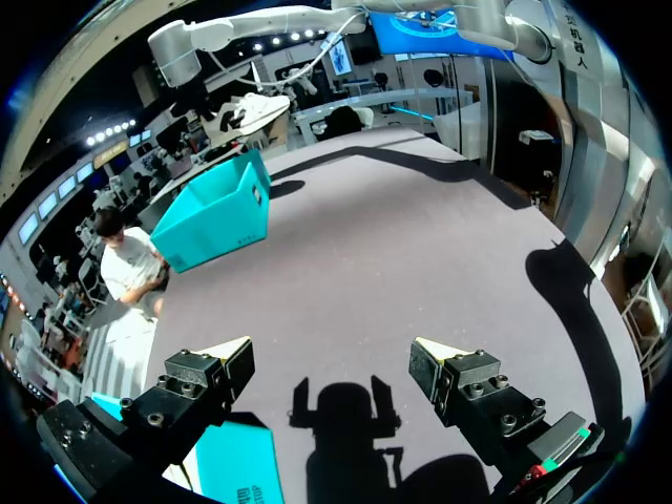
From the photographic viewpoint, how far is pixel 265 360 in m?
0.301

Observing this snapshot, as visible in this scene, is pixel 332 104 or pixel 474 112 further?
pixel 332 104

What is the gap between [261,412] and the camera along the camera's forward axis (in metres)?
0.242

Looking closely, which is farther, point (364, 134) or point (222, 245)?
point (364, 134)

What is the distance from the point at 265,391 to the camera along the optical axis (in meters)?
0.265

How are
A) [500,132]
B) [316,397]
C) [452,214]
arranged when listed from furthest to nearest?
[500,132], [452,214], [316,397]

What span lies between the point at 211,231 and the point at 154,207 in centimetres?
153.7

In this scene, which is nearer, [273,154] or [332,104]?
[332,104]

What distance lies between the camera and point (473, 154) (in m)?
1.641

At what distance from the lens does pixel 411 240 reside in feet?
1.292

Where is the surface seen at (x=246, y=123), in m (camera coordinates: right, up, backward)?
(-0.220, 0.336, -0.453)

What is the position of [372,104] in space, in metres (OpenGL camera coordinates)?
(0.370, 1.476, -1.759)

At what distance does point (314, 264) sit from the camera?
1.366 feet

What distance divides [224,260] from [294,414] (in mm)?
397

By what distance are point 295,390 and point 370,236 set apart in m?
0.303

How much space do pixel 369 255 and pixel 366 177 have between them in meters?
0.306

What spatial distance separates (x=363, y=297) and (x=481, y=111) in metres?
2.057

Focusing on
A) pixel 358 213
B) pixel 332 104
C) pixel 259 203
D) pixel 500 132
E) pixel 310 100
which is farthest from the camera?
pixel 310 100

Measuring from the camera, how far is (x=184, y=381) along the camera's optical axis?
2.25 inches

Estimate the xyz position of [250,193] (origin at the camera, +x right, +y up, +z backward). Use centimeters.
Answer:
(-19.9, 15.1, -49.0)

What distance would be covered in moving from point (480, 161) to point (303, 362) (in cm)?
226.6

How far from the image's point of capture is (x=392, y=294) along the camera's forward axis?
0.330 metres

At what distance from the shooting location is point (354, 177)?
61.9 cm
